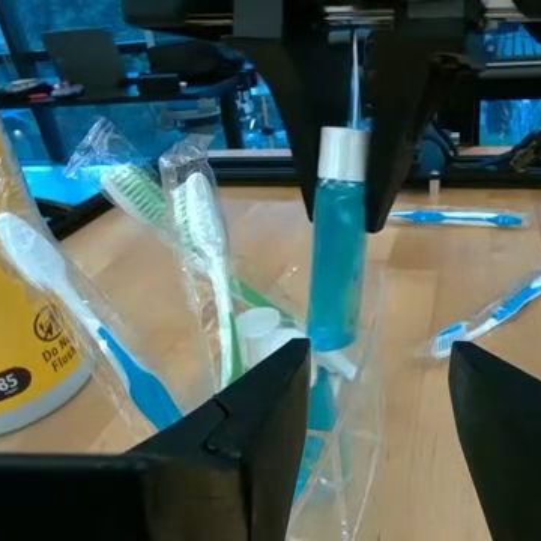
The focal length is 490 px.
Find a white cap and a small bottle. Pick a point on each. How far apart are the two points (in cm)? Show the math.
White cap: at (344, 142), depth ≈ 18.4 cm
Small bottle: at (334, 287), depth ≈ 19.8 cm
Difference in the image plane ≈ 5.6 cm
Depth difference = 19.8 − 18.4 = 1.4 cm
Distance = √(difference in the image plane² + depth difference²) = √(5.6² + 1.4²) = 5.8 cm
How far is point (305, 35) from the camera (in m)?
0.184
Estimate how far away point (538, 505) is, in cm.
6.9
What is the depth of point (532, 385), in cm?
8.1
